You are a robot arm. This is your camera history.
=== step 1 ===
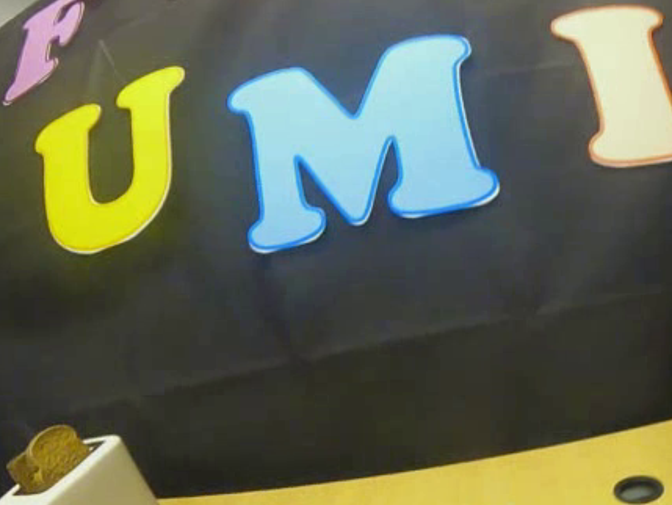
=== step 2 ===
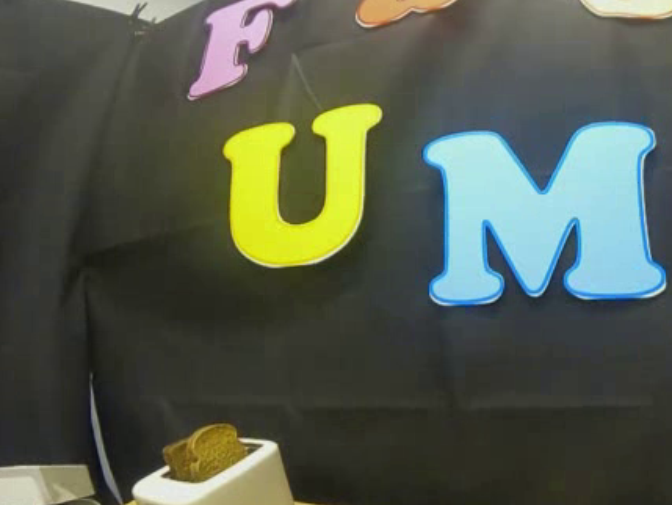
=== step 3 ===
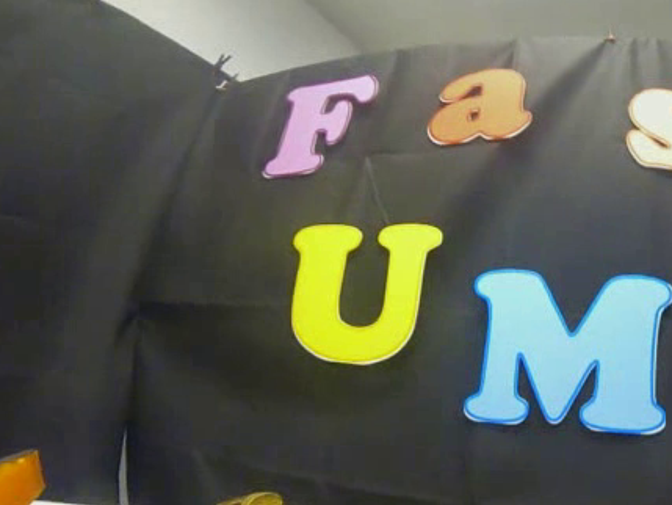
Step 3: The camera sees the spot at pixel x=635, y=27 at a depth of 196.0cm.
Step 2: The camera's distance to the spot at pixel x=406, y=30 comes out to 84.5cm.
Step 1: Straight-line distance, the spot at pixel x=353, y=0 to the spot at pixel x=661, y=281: 65.9cm.
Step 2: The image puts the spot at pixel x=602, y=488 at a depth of 58.2cm.
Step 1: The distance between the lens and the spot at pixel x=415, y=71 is 66.0cm.
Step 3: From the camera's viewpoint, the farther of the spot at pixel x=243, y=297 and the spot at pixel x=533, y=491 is the spot at pixel x=243, y=297.
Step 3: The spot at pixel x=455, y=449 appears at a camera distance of 78.6cm.
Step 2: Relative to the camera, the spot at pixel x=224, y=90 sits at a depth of 101.8cm.
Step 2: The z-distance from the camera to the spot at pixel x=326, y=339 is 83.9cm.
